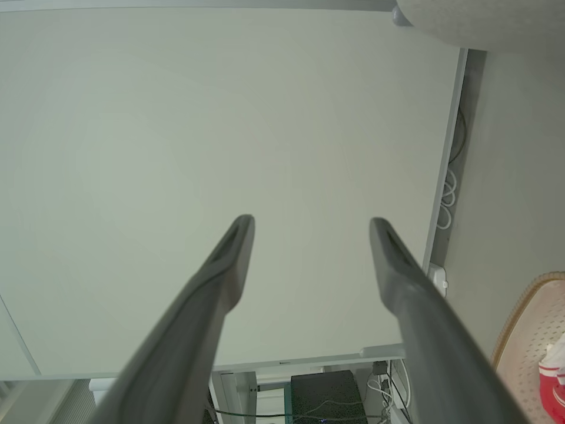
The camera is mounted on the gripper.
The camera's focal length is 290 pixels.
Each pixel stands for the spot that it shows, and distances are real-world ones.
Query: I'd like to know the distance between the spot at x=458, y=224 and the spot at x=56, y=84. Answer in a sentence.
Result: In the real scene, the spot at x=458, y=224 and the spot at x=56, y=84 are separated by 97.9 centimetres, point to point.
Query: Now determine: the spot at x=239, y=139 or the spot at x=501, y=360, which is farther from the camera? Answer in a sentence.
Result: Of the spot at x=239, y=139 and the spot at x=501, y=360, the camera is farther from the spot at x=239, y=139.
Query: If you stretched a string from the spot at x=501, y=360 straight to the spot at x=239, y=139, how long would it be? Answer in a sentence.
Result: The straight-line distance between the spot at x=501, y=360 and the spot at x=239, y=139 is 63.3 centimetres.
